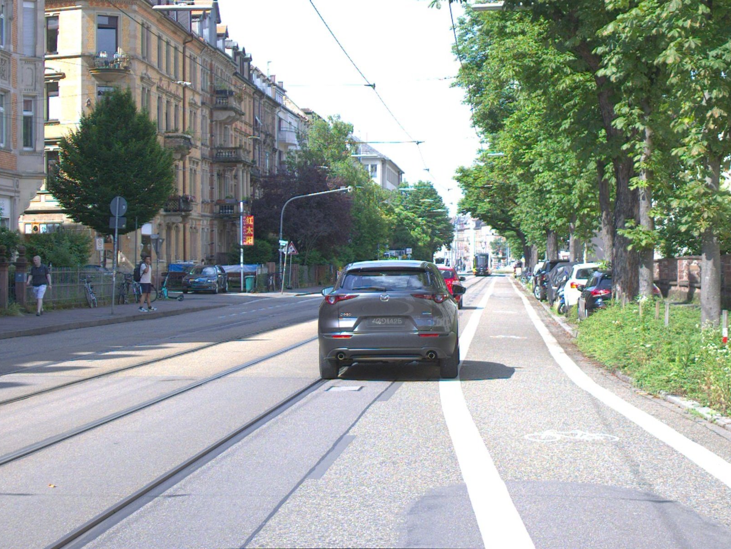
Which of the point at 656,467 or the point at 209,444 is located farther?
the point at 209,444

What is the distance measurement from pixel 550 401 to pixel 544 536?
852 centimetres

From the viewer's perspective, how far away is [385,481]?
10.9 meters

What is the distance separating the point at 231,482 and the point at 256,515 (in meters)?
1.55

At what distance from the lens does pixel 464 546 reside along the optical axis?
8362 mm

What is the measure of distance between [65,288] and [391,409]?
32.0m

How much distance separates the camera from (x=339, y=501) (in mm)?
9970

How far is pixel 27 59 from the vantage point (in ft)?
203

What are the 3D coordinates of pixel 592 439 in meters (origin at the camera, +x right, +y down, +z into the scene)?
(1.96, 1.41, 13.53)

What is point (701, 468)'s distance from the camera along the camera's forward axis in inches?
460

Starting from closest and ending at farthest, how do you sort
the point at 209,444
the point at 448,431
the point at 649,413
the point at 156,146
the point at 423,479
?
the point at 423,479 → the point at 209,444 → the point at 448,431 → the point at 649,413 → the point at 156,146

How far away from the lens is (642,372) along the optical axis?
20.7 m

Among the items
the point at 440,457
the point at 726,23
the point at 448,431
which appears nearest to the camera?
the point at 440,457

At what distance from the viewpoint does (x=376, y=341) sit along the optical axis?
19.1 metres

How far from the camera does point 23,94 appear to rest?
6165 centimetres

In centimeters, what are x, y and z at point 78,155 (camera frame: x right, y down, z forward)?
(-1255, -514, 6816)

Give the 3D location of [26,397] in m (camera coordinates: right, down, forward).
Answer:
(-3.86, 1.39, 17.76)

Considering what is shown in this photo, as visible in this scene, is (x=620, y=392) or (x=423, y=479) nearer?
(x=423, y=479)

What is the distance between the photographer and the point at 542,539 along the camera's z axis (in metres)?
8.52

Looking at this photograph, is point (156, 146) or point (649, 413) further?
point (156, 146)

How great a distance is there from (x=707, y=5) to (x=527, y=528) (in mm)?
11586

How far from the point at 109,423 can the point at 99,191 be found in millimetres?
52603

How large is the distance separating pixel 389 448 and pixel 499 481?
205cm
